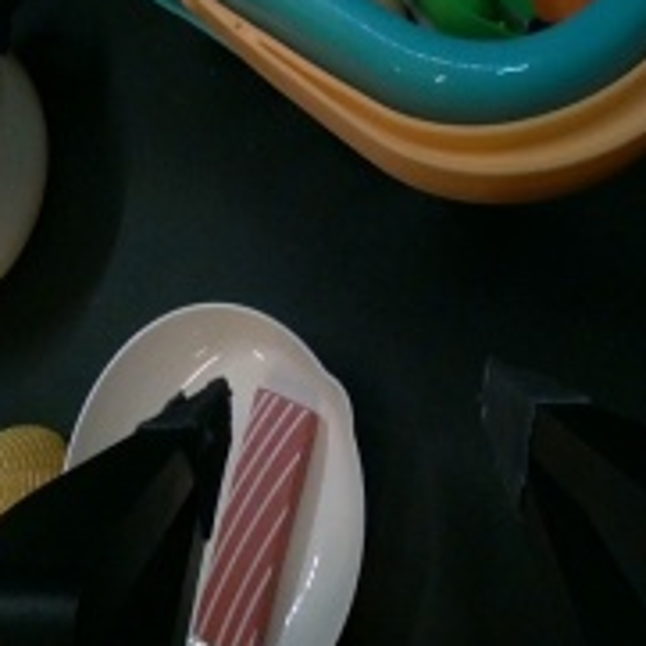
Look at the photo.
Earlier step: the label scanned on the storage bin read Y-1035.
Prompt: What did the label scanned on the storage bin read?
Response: Y-1035

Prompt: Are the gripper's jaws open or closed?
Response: Open

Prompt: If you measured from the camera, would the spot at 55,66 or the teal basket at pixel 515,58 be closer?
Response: teal basket at pixel 515,58

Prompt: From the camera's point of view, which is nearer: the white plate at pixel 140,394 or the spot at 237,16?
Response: spot at 237,16

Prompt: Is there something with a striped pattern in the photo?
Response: Yes, there is a striped object in the photo.

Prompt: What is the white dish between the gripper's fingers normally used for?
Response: It is normally used for holding or serving food.

